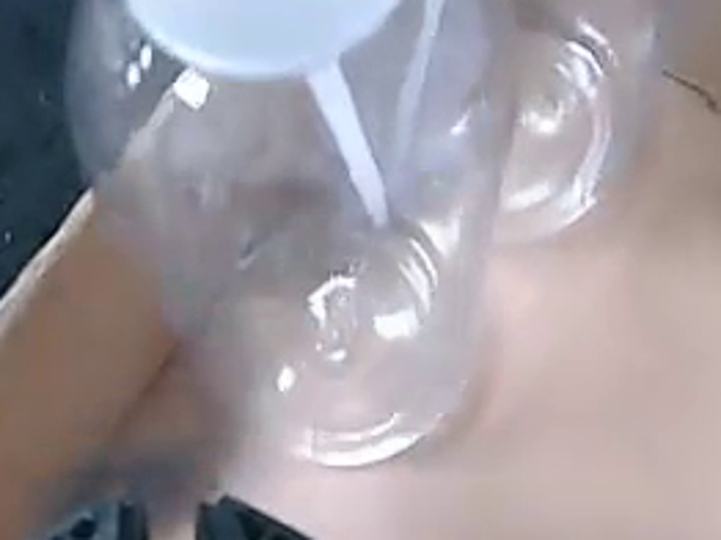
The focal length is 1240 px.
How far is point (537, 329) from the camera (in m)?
0.187
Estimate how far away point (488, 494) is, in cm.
18.2
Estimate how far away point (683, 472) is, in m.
0.179
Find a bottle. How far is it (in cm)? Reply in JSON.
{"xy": [293, 117], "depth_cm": 10.1}
